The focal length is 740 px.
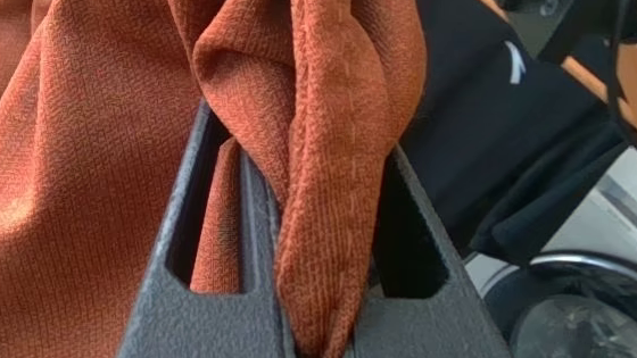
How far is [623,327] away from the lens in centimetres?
126.1

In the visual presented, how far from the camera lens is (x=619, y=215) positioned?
120.0cm

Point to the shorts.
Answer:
[59,141]

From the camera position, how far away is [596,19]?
0.348 metres

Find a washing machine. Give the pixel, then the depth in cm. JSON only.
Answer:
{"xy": [628, 277], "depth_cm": 121.3}

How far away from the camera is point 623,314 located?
1.251 m
